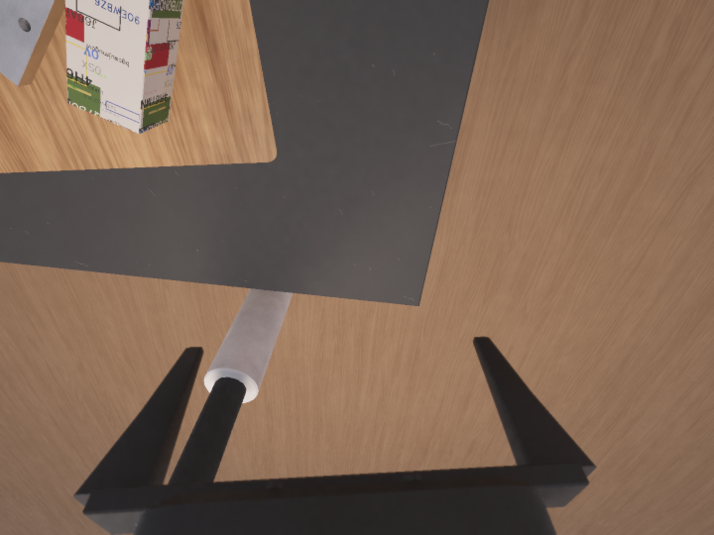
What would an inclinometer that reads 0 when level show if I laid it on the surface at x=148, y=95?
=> ~90 deg
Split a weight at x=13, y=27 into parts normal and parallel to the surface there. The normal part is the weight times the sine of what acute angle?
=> ~89 deg
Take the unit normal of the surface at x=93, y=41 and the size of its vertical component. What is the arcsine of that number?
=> ~90 deg
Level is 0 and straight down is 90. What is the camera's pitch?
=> ~56 deg
